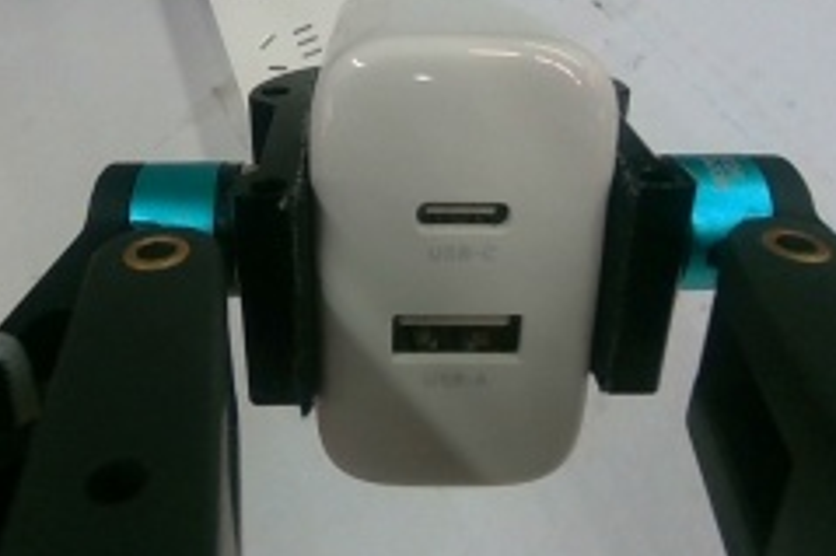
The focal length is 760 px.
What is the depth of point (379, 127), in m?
0.08
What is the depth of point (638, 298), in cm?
8.3
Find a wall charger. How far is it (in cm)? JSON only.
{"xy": [466, 106], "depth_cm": 7.7}
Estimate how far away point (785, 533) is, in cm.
6.1
